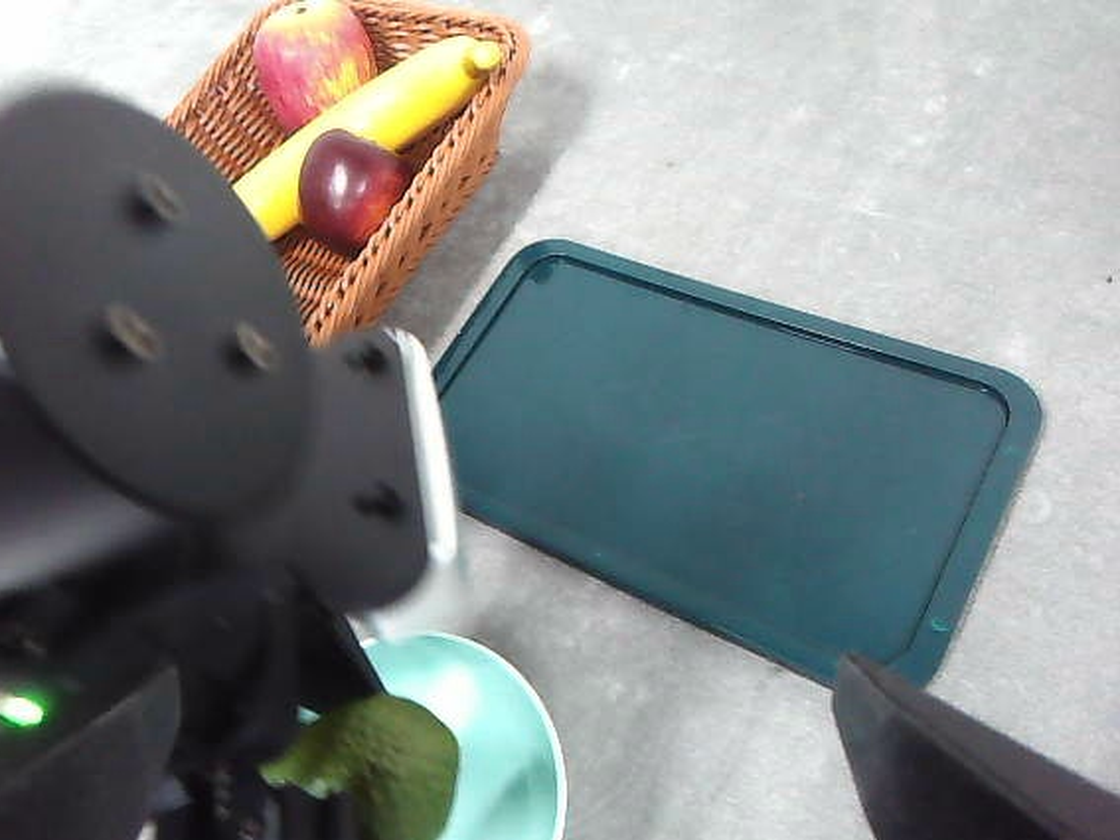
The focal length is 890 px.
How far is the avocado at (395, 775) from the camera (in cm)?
25.2
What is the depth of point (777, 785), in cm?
34.1
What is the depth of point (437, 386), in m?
0.463
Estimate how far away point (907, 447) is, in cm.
39.1
